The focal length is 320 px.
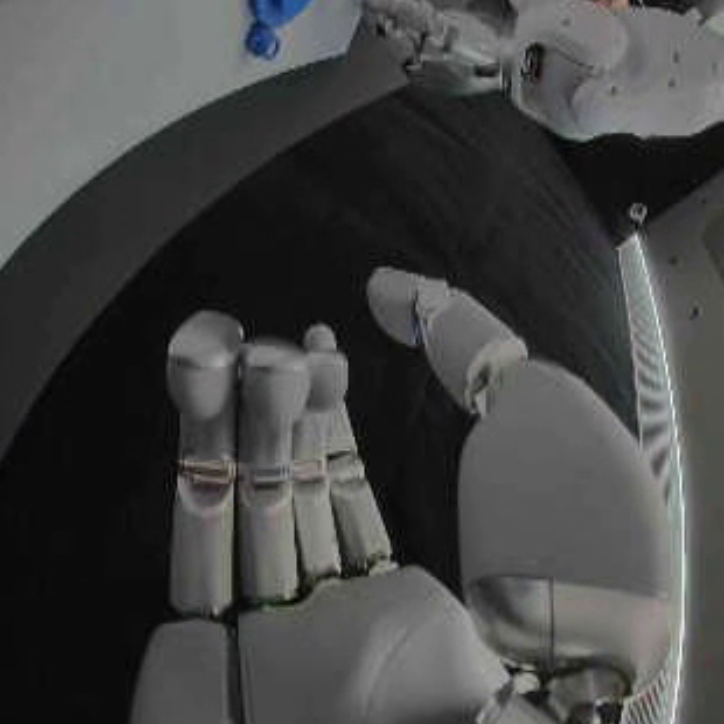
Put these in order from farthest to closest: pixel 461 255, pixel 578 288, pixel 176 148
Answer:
1. pixel 578 288
2. pixel 461 255
3. pixel 176 148

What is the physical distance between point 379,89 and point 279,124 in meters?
0.280

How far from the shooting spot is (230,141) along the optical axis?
268 mm

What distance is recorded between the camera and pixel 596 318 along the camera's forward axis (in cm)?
156.4

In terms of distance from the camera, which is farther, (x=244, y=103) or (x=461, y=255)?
(x=461, y=255)

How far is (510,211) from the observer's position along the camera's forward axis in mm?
1361

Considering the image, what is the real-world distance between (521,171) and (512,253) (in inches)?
25.16

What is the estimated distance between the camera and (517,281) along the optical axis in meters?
1.228

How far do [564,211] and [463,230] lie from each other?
117.9cm

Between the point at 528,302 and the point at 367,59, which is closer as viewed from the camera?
the point at 367,59

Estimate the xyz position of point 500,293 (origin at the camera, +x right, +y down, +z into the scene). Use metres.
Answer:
(0.542, -0.225, 1.152)

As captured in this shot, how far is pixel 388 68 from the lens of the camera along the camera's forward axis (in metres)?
0.466

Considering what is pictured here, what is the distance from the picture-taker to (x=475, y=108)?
1.515 metres

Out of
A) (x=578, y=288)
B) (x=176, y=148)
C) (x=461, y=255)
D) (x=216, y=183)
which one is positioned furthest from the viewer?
(x=578, y=288)

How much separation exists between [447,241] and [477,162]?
0.553 m

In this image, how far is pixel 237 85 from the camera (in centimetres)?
20.8

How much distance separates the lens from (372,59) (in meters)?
0.390

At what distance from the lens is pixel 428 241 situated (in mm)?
1035

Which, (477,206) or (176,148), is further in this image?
(477,206)

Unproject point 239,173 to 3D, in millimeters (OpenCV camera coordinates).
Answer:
(-142, -172, 326)

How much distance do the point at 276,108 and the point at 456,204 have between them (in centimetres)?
102.5

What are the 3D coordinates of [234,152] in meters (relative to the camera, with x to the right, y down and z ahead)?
(-0.134, -0.173, 0.289)

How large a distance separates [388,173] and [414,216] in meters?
0.154
